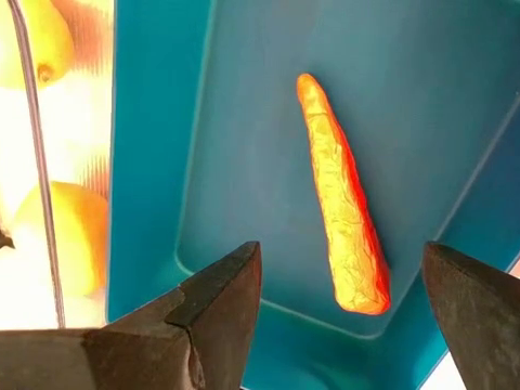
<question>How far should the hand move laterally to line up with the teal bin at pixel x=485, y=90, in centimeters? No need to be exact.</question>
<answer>8 cm right, more or less.</answer>
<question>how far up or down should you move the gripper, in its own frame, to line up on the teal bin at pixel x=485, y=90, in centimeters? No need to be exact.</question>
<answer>Go 5 cm up.</answer>
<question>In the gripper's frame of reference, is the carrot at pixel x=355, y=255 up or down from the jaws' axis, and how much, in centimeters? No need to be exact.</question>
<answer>Go 4 cm down.</answer>
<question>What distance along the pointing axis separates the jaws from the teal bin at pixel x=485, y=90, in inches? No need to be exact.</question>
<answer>Approx. 4 in.</answer>
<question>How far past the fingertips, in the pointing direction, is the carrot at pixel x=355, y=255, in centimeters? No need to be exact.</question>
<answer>8 cm from the fingertips.</answer>
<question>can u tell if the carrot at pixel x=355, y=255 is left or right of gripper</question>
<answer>Right, judging by the image.</answer>
